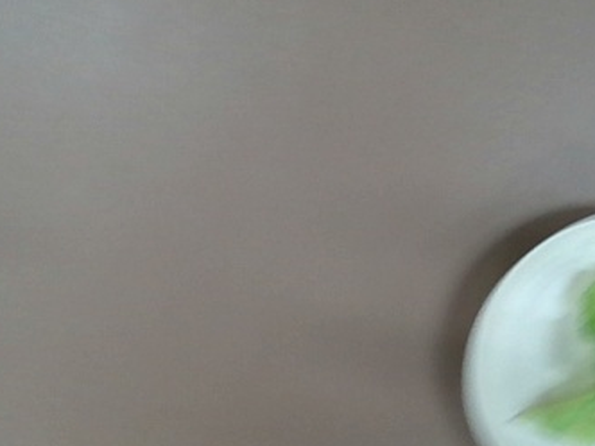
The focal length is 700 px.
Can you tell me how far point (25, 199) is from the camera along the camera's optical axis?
1.635 feet

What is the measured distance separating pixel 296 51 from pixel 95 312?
0.24 m

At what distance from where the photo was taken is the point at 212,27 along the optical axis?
0.48 metres

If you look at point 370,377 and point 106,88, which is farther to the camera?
point 370,377

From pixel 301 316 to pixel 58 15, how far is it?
27.0cm

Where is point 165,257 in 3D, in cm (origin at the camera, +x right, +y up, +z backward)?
(-9.6, -2.5, -50.4)

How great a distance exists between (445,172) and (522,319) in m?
0.12

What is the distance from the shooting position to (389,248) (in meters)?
0.51

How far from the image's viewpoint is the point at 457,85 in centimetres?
48.9

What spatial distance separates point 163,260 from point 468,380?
0.771ft

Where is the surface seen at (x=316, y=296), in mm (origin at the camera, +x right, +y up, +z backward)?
(14, -54, -509)

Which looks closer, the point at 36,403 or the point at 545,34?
the point at 545,34

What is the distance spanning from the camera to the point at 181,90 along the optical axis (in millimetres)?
487

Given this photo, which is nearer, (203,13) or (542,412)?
(203,13)

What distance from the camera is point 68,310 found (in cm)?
51.0

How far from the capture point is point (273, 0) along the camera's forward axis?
0.48 meters

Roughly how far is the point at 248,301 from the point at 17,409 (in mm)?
198

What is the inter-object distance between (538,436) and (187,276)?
0.29m

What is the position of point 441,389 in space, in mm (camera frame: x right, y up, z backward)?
(109, -127, -521)

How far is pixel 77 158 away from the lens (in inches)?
19.45

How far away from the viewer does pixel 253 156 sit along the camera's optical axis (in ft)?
1.62
